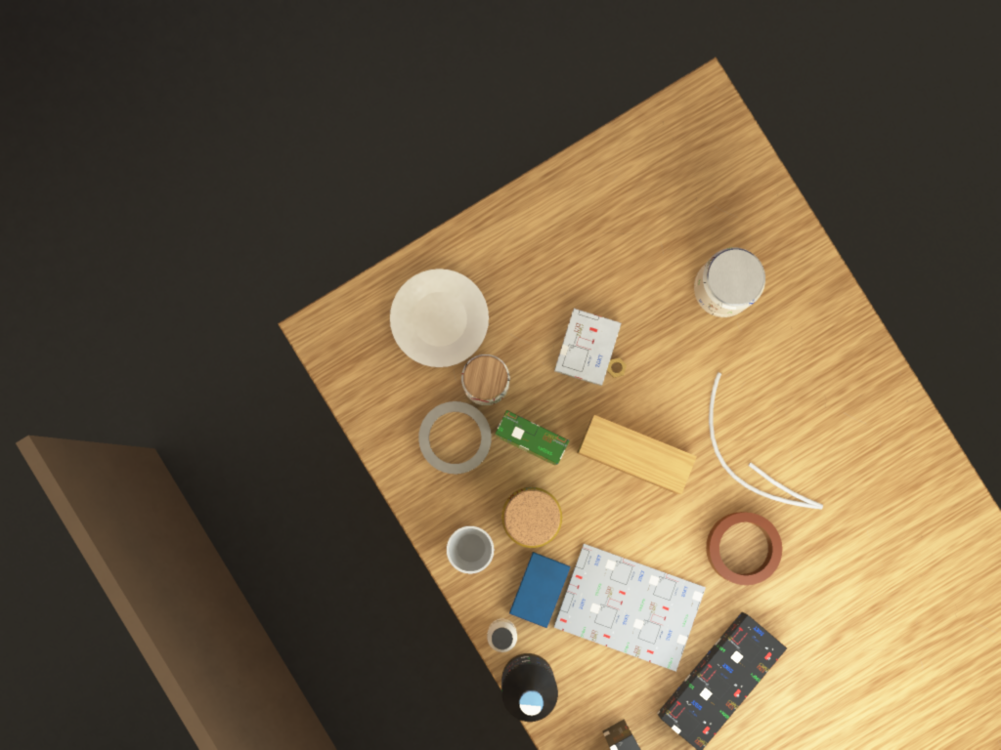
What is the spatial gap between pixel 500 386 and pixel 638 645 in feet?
1.428

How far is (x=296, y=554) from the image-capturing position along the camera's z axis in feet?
11.255

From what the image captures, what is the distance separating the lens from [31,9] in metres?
3.487

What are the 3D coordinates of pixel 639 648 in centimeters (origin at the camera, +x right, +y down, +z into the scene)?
(20.0, 39.4, 275.4)

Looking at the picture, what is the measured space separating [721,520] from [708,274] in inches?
14.24

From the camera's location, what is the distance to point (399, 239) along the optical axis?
346.3 centimetres

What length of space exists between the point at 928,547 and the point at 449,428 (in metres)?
0.715

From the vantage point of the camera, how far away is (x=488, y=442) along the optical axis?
275.7 centimetres

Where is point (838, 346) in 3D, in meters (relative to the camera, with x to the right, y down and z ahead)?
(0.492, -0.042, 2.790)

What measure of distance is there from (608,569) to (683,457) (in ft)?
0.667

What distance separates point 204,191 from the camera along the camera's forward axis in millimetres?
3468

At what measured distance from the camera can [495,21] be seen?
3486 millimetres

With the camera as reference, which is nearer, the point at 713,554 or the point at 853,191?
the point at 713,554

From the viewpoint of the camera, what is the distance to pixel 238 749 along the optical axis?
2.614 metres

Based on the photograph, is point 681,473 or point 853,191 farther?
point 853,191

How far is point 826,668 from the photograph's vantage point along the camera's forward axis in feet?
9.064
